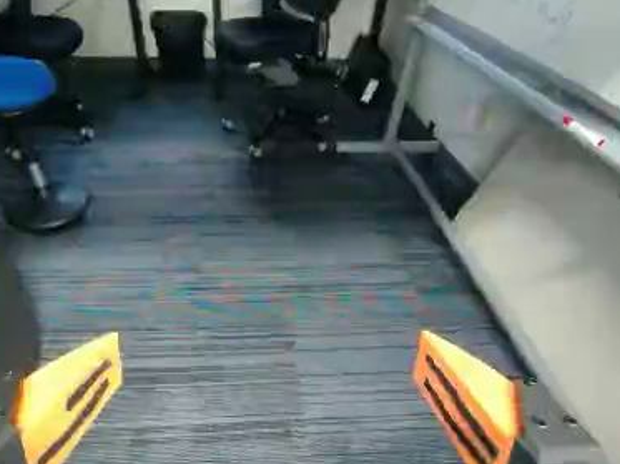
the dark bin depth estimate	2.63 meters.
the dark bin width (real)	0.30 meters.
